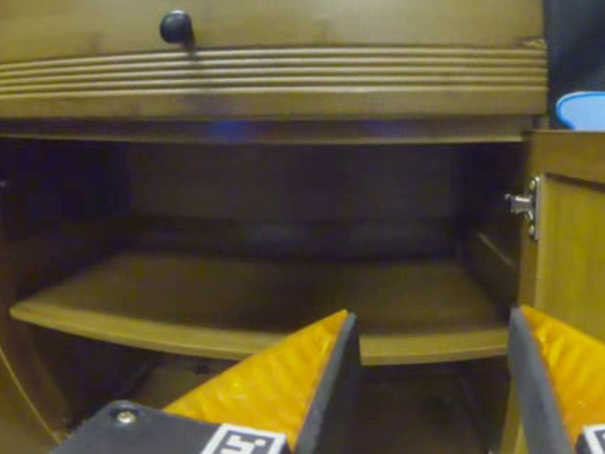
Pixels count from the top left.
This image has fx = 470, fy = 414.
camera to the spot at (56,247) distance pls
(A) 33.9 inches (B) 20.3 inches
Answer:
B
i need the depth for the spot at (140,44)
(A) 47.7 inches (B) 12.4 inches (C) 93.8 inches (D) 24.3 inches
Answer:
B
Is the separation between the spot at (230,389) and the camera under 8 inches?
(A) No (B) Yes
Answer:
B
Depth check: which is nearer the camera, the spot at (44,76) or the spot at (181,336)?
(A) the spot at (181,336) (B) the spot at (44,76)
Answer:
B
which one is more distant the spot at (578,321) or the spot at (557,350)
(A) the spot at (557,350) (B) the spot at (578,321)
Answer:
B
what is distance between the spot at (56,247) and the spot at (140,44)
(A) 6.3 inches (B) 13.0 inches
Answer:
B
